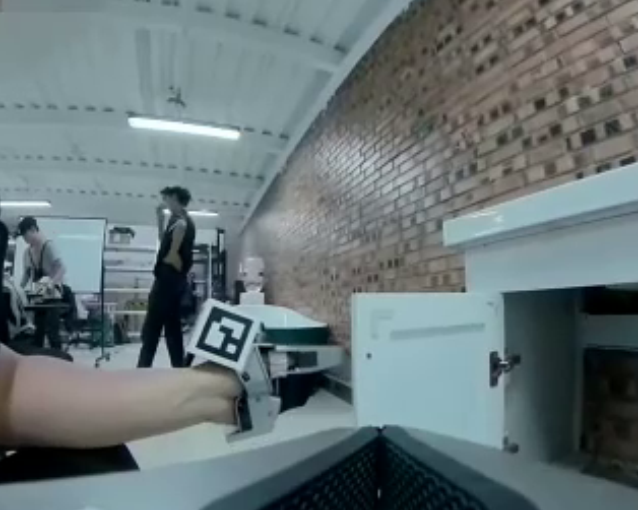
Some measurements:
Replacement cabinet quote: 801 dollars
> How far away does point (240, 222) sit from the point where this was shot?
5.34 m.
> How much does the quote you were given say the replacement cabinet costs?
The replacement cabinet is quoted at 801 dollars.
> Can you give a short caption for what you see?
An outstretched arm wears a device with a square black-and-white marker in a room with a brick wall.
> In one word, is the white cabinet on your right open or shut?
Open
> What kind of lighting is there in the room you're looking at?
The room is lit by bright strip lights on the ceiling.
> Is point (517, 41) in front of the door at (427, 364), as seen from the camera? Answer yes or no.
No.
